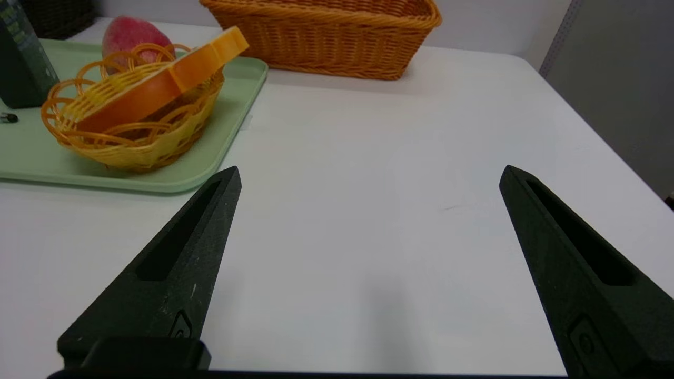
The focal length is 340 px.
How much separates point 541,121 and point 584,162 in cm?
8.4

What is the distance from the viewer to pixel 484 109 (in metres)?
0.420

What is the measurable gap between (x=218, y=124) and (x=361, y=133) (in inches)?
5.78

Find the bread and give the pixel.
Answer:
[158,84]

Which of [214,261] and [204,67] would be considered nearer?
[214,261]

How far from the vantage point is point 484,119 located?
1.314 feet

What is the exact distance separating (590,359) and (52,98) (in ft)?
1.151

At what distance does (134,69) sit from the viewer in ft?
1.095

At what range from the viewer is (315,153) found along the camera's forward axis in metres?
0.325

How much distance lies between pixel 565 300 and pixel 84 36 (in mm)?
667

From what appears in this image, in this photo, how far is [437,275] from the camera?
0.754 feet

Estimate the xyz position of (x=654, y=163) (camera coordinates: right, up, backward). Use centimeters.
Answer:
(64.7, 5.7, -69.5)

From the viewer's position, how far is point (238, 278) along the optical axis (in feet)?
0.713

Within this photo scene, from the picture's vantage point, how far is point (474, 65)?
53.4 centimetres

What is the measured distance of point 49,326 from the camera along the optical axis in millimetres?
187

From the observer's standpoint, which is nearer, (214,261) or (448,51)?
(214,261)

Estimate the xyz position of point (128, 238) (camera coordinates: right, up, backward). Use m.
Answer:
(-0.146, -0.032, -0.235)
